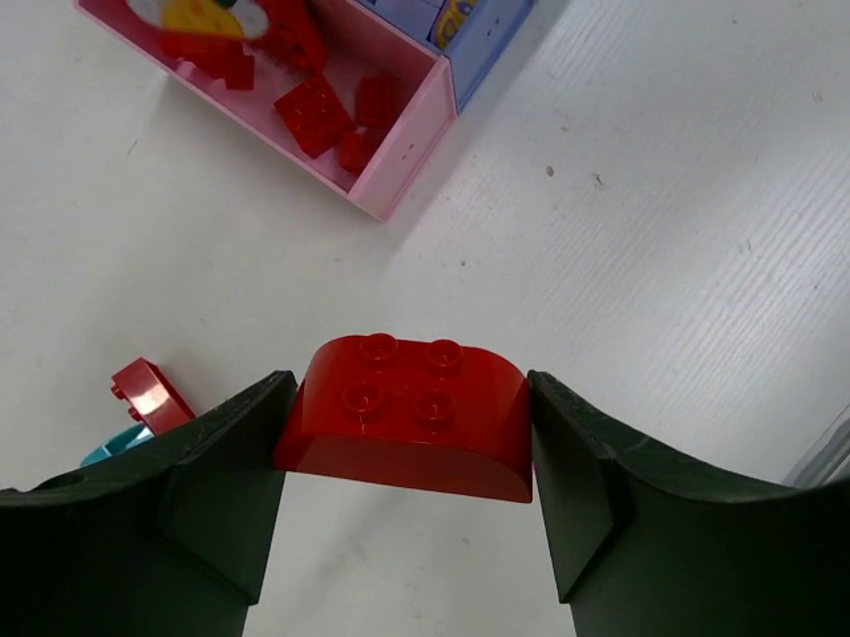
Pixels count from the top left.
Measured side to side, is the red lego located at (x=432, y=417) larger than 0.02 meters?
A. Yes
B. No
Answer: A
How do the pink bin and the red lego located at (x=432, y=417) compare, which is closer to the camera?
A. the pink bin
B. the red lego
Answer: B
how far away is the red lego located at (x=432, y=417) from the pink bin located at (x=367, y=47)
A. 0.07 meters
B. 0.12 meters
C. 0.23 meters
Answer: C
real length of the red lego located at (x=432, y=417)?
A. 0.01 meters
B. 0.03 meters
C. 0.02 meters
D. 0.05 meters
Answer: D
